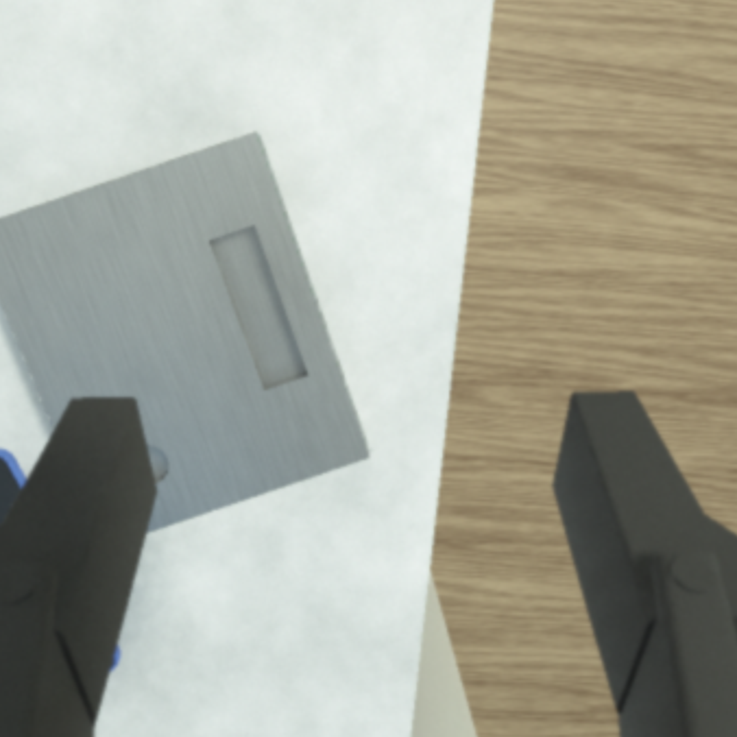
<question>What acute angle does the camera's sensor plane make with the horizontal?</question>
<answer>About 14 degrees</answer>
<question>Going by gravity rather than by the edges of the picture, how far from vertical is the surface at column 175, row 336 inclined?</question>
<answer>About 90 degrees</answer>
